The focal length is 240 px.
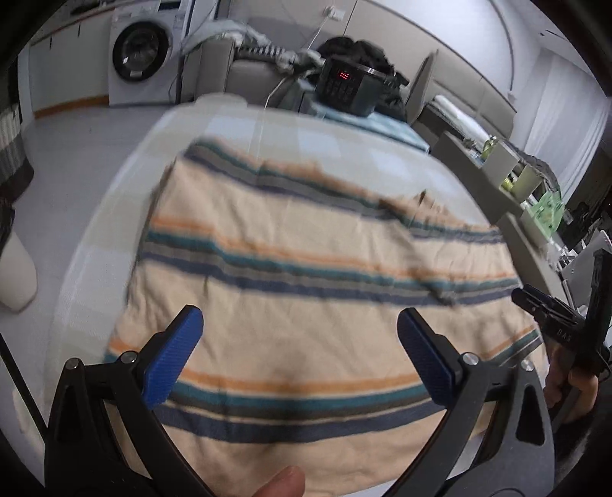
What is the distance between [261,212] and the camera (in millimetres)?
223

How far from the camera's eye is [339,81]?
0.902 meters

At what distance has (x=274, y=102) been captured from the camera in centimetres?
152.1

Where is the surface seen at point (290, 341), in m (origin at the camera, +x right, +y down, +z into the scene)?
(-0.007, 0.071, 0.155)

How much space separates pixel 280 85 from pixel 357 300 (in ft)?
5.532

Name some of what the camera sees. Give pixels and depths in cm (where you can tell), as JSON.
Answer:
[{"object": "grey sofa", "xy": [244, 72], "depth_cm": 132.4}, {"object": "table", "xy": [267, 126], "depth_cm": 39.5}, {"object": "washing machine", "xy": [140, 52]}, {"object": "grey counter", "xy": [508, 229]}, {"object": "beige cloth", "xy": [306, 275], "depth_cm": 19.6}, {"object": "red display", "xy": [344, 75], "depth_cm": 87.1}]

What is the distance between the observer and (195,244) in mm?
172

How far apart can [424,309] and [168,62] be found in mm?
2045

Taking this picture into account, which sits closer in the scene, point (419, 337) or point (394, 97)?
point (419, 337)

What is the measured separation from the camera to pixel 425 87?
2070mm

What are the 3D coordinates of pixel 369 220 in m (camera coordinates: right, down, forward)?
(0.085, -0.024, 0.281)

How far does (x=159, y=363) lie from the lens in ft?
0.210

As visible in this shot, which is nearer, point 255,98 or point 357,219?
point 357,219

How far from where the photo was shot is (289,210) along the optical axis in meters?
0.244

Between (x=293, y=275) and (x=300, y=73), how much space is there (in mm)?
1642

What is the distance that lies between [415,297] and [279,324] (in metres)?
0.145

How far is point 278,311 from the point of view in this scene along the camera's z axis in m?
0.168

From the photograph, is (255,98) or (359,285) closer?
(359,285)
